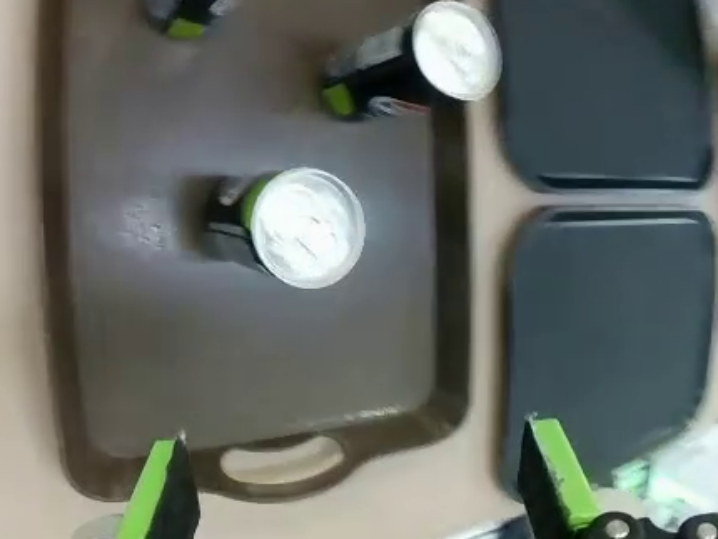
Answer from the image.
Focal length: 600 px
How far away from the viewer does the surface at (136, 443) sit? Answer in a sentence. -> The surface at (136, 443) sits about 353 millimeters away.
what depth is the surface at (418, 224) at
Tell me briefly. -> Estimated at 430 millimeters.
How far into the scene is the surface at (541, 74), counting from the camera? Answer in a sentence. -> Its depth is about 475 millimeters.
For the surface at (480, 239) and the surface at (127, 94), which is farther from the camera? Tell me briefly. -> Looks like the surface at (480, 239).
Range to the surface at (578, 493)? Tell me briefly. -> Roughly 103 millimeters from the viewpoint.
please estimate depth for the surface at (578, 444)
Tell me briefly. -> 546 millimeters or so.
